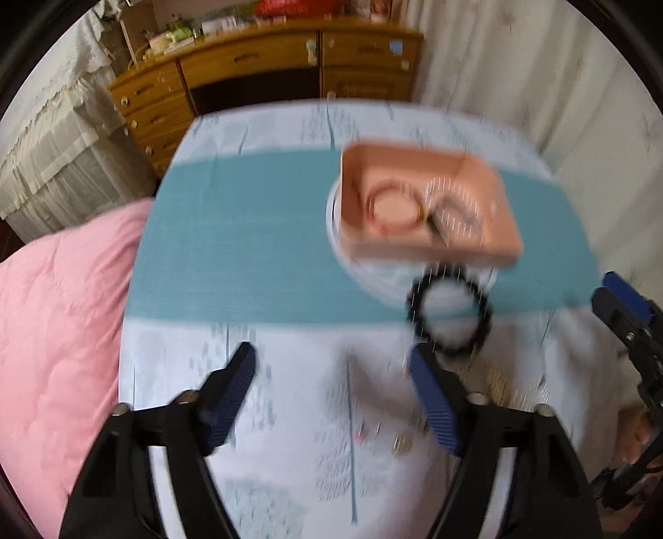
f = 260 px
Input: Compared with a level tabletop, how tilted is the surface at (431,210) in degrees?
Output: roughly 3°
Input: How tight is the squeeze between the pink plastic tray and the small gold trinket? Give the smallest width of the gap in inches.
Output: roughly 5.8 in
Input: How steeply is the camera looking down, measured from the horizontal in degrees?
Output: roughly 65°
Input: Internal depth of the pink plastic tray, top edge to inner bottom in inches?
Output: roughly 1.7 in
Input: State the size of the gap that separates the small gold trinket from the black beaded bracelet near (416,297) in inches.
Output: roughly 2.8 in
